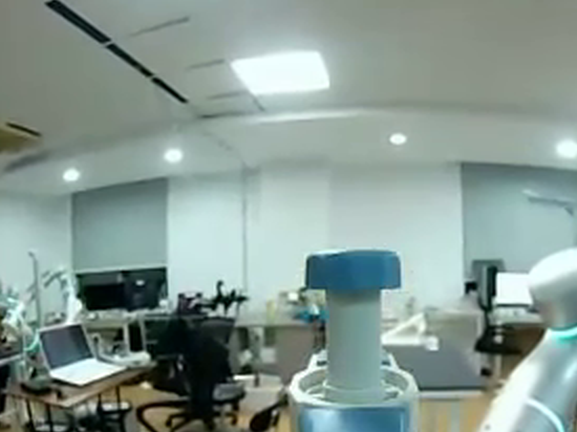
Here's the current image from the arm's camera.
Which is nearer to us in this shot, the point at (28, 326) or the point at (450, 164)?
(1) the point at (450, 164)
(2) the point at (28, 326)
(2) the point at (28, 326)
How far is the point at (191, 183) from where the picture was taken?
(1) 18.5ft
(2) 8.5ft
(1) 18.5ft
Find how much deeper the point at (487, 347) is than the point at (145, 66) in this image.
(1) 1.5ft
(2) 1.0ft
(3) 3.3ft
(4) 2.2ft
(3) 3.3ft
